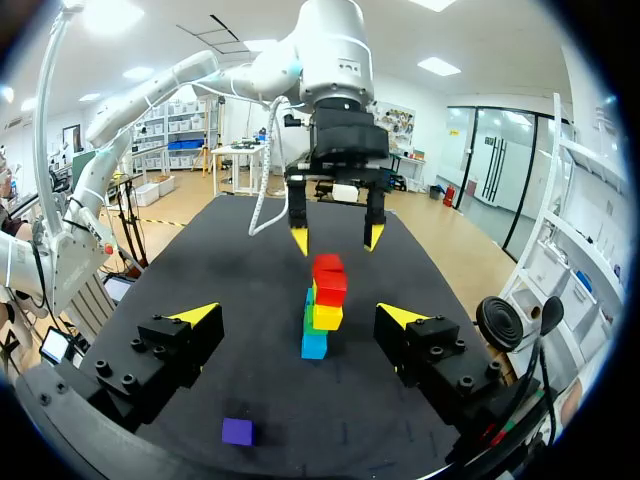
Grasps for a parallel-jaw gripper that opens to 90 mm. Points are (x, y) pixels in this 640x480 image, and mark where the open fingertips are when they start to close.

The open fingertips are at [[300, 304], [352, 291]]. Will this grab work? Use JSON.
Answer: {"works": true}

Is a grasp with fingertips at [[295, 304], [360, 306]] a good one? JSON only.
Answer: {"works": true}

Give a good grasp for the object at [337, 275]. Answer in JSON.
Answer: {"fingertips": [[304, 291], [348, 292]]}

